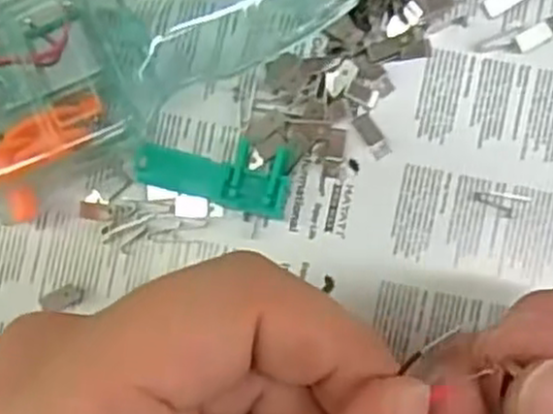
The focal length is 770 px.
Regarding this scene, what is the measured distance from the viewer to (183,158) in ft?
0.71

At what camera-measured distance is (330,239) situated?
0.742 ft

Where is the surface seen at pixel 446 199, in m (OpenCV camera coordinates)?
(0.050, -0.002, 0.227)

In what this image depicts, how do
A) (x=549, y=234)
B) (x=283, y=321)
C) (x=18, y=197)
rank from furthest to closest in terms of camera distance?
1. (x=549, y=234)
2. (x=18, y=197)
3. (x=283, y=321)

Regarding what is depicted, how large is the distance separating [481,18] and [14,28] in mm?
133

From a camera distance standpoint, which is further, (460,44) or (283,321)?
(460,44)

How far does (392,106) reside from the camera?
22.9 cm

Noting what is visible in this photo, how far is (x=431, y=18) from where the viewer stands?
0.23 m

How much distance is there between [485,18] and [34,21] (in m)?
0.13

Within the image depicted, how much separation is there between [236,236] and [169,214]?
0.02 metres

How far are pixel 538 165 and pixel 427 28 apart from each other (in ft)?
0.17

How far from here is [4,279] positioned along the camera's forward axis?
8.79 inches

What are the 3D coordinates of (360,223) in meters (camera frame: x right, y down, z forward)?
(0.025, 0.005, 0.227)

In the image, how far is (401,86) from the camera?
229 millimetres

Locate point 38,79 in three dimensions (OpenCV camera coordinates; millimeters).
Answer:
(-64, -34, 206)

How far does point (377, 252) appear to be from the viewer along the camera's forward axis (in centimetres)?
22.6

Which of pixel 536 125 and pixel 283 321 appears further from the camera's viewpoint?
pixel 536 125

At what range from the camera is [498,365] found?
0.490 feet

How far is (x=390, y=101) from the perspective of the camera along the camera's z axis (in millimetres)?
229

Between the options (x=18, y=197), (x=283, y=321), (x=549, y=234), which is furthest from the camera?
(x=549, y=234)

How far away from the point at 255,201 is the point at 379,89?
0.165 ft
